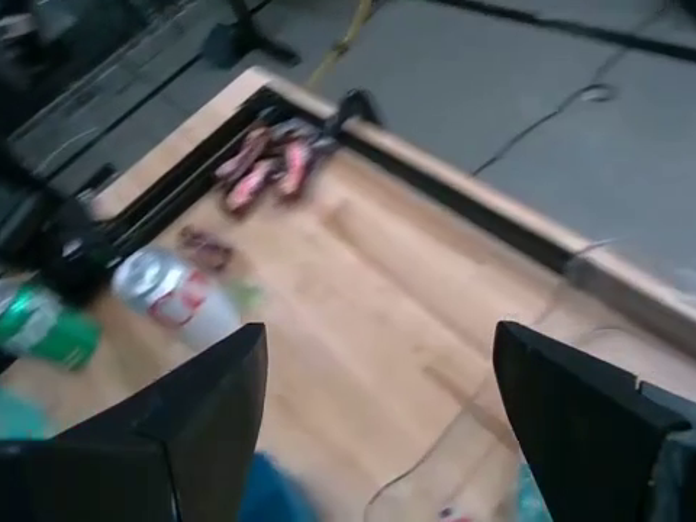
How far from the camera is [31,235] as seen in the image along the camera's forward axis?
1.751 ft

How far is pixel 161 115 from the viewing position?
259.0 cm

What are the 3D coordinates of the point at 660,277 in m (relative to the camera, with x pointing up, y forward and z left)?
(-0.013, 0.375, -0.249)

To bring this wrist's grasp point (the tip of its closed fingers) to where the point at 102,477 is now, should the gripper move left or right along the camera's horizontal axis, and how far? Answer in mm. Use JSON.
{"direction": "left", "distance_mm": 33}

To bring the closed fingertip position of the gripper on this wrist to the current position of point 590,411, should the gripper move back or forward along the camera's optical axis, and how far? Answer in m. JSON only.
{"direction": "back", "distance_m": 0.038}

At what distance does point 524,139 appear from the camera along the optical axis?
1.621m

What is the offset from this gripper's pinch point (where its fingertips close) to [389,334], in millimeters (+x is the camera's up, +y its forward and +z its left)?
(-50, 330, -29)

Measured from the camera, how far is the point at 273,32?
103.61 inches

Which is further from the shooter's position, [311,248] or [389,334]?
[311,248]

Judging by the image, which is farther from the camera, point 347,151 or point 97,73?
point 97,73

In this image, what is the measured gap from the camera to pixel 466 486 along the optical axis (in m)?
0.351

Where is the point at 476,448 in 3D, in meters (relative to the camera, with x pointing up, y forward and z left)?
(-0.145, 0.362, -0.099)

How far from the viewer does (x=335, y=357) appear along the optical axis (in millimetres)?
446

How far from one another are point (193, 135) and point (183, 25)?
2890 mm

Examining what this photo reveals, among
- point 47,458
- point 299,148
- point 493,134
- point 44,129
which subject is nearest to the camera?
point 47,458

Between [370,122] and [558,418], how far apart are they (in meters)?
0.575

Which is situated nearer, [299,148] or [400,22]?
[299,148]

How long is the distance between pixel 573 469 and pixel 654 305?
1.137ft

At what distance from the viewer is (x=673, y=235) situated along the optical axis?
1.276 m

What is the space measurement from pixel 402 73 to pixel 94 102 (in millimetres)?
2087

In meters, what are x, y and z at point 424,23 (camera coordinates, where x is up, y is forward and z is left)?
(1.104, 2.183, -0.354)

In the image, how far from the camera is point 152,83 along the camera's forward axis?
2.827 meters

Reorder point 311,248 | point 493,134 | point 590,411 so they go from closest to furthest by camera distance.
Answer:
point 590,411, point 311,248, point 493,134

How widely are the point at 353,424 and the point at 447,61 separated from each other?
190.2 centimetres

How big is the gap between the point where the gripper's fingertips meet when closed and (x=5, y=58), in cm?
24.2

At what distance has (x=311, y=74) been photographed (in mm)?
2274

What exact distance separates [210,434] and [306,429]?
36.8cm
